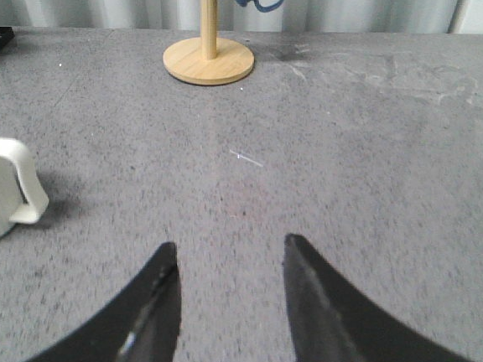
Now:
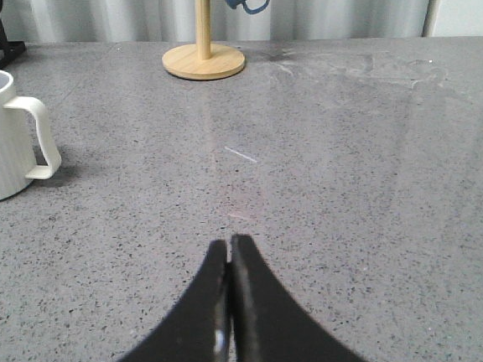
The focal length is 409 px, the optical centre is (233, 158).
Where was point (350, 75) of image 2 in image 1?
[369, 84]
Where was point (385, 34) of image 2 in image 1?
[408, 28]
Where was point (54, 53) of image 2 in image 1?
[45, 42]
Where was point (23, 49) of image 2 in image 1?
[11, 37]
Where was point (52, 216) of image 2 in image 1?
[38, 271]
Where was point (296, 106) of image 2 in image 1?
[310, 125]
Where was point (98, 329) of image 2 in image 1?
out of view
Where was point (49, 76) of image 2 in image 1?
[39, 73]
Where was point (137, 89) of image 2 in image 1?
[136, 94]
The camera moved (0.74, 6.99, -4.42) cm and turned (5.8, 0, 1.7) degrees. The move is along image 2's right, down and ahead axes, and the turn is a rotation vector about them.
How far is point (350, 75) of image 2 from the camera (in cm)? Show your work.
Same point in image 1: (369, 84)
Lens distortion: small
Corrected for the turn = (369, 84) rotated by (-5.8, 0, -1.7) degrees = (366, 122)
Disparity in y = 122 - 75 = 47 px
Pixels from centre = 122 - 158 = -36 px
Depth = (focal length · move down - pixels from centre · move ahead) / disparity = (409 · 6.99 - (-36) · (-4.42)) / 47 = (2858.91 - 159.12) / 47 = 2699.79 / 47 = 57.4 cm
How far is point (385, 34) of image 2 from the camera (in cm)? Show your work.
Same point in image 1: (408, 28)
Lens distortion: small
Corrected for the turn = (408, 28) rotated by (-5.8, 0, -1.7) degrees = (400, 67)
Disparity in y = 67 - 34 = 33 px
Pixels from centre = 67 - 158 = -91 px
Depth = (focal length · move down - pixels from centre · move ahead) / disparity = (409 · 6.99 - (-91) · (-4.42)) / 33 = (2858.91 - 402.22) / 33 = 2456.69 / 33 = 74.4 cm
